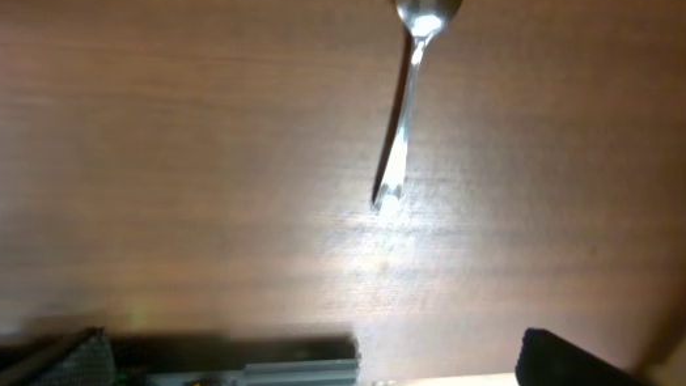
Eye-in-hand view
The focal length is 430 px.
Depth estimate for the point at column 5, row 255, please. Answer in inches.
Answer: It's about 11.1 in away.
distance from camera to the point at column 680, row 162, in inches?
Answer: It's about 13.6 in away.
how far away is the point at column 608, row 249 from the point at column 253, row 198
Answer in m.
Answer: I'd say 0.305 m.
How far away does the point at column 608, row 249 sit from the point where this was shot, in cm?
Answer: About 38.0 cm.
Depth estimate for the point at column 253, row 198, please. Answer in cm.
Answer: Somewhere near 29.5 cm.
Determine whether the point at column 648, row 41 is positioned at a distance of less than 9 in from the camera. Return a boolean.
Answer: false
